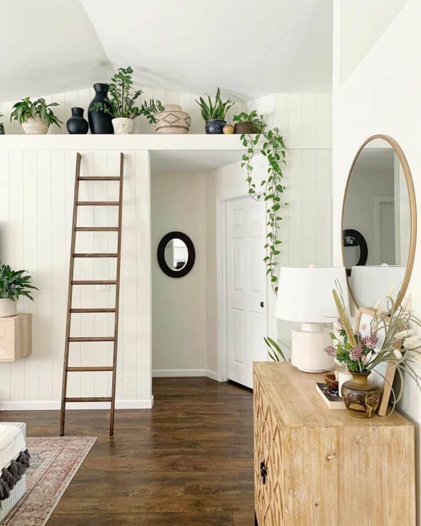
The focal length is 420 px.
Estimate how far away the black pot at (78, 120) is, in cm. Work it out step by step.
Edge pixels: (77, 106), (77, 134)
Actual size ≈ 25.4 cm
Size in pixels = 134 - 106 = 28 px
Distance from the camera = focal length · actual size / size in pixels = 420 · 25.4 / 28 = 381.0 cm
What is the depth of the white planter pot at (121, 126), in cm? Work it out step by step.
Edge pixels: (112, 125), (134, 125)
Actual size ≈ 19.8 cm
Size in pixels = 134 - 112 = 22 px
Distance from the camera = focal length · actual size / size in pixels = 420 · 19.8 / 22 = 378.0 cm
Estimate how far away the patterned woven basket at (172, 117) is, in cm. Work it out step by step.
Edge pixels: (155, 119), (191, 119)
Actual size ≈ 32.7 cm
Size in pixels = 191 - 155 = 36 px
Distance from the camera = focal length · actual size / size in pixels = 420 · 32.7 / 36 = 381.5 cm
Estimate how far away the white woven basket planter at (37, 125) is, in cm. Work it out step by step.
Edge pixels: (21, 126), (49, 125)
Actual size ≈ 26.0 cm
Size in pixels = √((49 - 21)² + (126 - 125)²) = 28 px
Distance from the camera = focal length · actual size / size in pixels = 420 · 26.0 / 28 = 390.0 cm
